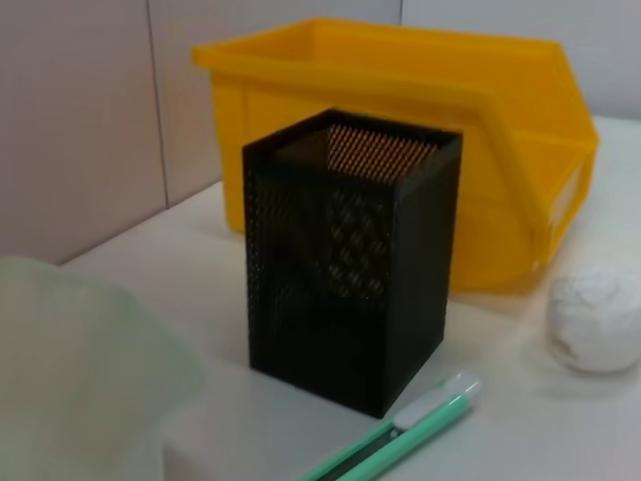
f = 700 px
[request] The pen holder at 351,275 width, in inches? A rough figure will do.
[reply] 4
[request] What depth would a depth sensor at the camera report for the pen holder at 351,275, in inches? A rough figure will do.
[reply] 11
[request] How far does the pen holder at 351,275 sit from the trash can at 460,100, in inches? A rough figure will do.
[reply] 4
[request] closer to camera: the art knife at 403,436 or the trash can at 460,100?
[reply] art knife
